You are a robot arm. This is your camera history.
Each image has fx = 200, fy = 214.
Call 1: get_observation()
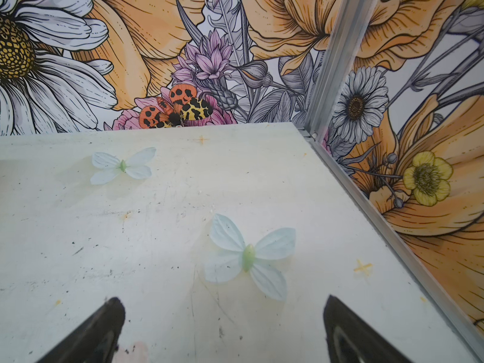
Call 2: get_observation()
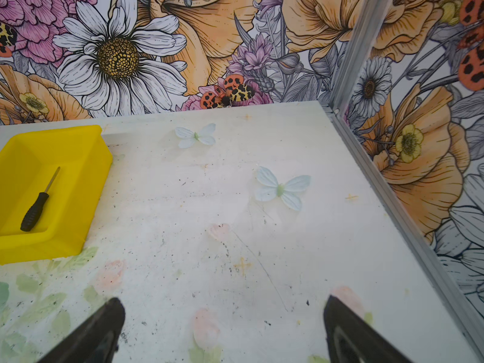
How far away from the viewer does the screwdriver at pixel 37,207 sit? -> Roughly 0.332 m.
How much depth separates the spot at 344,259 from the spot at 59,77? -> Roughly 0.169 m.
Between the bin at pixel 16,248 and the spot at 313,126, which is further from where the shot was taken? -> The spot at 313,126.
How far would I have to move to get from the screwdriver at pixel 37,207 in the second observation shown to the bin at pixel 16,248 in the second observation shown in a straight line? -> Roughly 0.129 m.
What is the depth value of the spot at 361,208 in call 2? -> Roughly 0.373 m.
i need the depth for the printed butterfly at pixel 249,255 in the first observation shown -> Roughly 0.226 m.
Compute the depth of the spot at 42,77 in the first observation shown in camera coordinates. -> Roughly 0.326 m.
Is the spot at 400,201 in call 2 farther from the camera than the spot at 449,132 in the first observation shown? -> Yes.
